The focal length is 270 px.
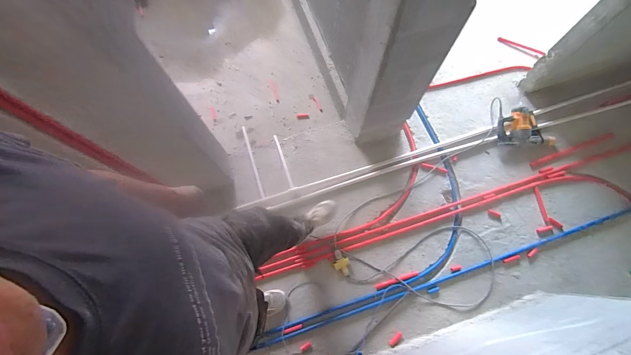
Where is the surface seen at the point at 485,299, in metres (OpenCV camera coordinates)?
(0.874, 0.627, 1.405)

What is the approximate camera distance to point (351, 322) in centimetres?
138.2

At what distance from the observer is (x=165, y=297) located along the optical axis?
0.249m

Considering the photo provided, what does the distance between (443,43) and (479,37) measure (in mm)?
1249

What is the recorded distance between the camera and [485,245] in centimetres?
149.0

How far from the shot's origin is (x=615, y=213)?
155.5cm

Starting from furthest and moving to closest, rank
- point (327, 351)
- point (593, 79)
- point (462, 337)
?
point (593, 79), point (327, 351), point (462, 337)

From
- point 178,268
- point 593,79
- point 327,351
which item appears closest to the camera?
point 178,268

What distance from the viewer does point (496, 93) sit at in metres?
1.825

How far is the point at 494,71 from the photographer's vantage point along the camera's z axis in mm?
1864

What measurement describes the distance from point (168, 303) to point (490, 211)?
68.20 inches

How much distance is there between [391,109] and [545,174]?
3.489ft

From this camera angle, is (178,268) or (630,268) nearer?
(178,268)

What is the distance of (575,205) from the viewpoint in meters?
1.570

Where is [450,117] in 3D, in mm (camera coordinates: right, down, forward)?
(865, -385, 1747)

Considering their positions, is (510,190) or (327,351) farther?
(510,190)

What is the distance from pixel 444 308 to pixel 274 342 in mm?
878

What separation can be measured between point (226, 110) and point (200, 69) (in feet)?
1.527

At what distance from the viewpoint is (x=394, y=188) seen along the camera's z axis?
5.281 ft

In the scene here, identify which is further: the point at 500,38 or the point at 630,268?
the point at 500,38

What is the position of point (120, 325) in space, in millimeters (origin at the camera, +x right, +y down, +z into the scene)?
(-141, 108, 198)

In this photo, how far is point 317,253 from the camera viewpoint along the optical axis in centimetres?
149.7

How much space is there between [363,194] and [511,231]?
2.744 feet
